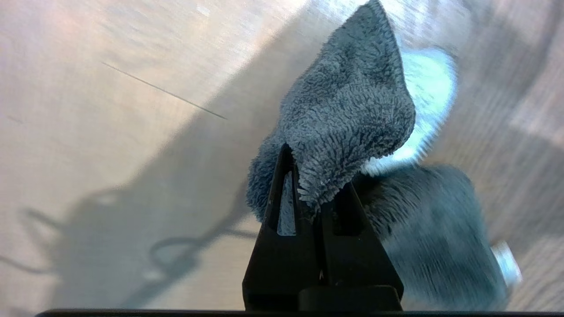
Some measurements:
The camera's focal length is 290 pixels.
the point at (172, 112) z-depth: 22.8 cm
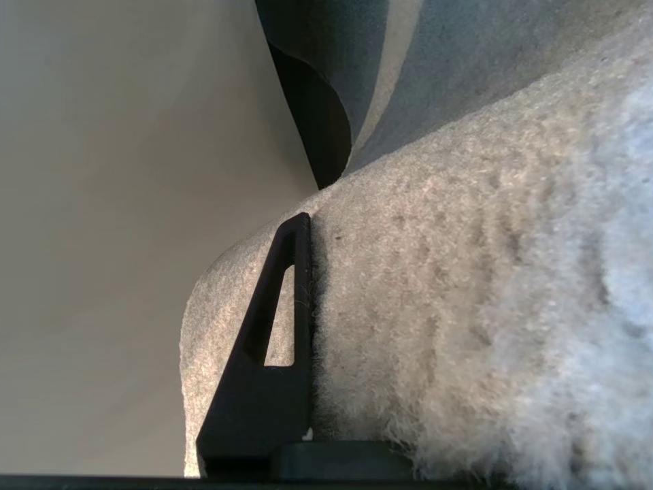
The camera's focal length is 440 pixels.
the point at (62, 344) z-depth: 27.5 cm
